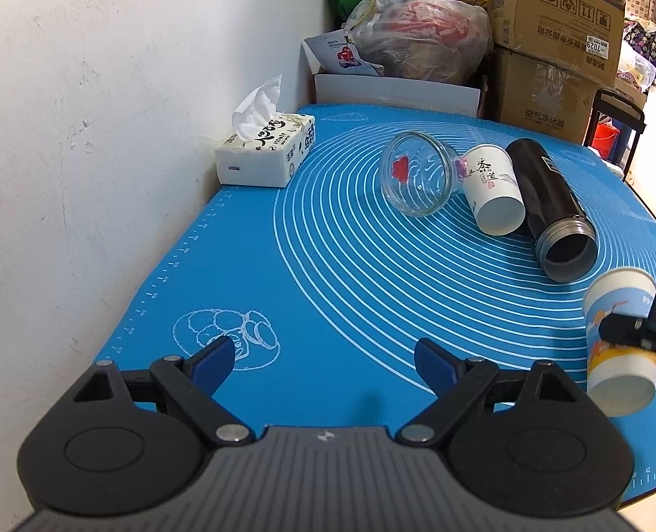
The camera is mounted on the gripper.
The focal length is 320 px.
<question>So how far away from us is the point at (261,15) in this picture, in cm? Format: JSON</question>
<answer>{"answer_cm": 37.0}</answer>
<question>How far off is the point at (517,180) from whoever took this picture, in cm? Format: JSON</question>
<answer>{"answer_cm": 28.4}</answer>
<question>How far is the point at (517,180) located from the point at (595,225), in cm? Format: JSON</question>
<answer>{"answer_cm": 14.6}</answer>
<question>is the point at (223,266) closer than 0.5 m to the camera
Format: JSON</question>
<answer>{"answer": true}</answer>
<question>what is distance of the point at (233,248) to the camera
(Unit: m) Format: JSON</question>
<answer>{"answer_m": 0.277}</answer>
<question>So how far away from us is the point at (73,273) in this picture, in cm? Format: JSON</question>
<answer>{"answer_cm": 18.8}</answer>
